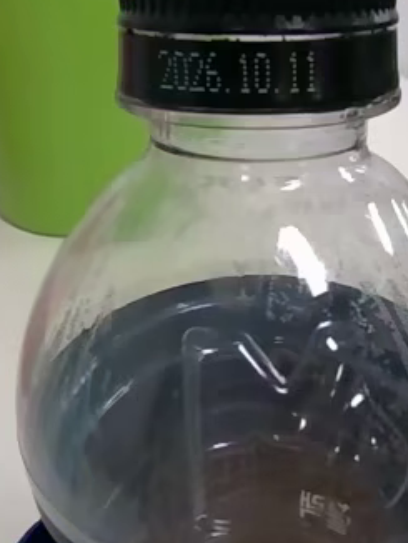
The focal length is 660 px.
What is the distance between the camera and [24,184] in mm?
448

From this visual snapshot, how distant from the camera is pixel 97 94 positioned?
41.0 cm

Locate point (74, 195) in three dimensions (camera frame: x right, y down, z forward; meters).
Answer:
(-0.084, -0.049, 0.441)

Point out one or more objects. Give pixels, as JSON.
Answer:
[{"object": "bottle", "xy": [263, 395]}]

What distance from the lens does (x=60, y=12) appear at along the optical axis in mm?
385

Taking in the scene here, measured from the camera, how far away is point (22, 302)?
38.3 cm

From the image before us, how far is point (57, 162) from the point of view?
0.431m

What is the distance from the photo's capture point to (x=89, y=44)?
1.294 feet

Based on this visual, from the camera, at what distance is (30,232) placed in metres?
0.465

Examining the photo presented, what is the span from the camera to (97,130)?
42.1 cm
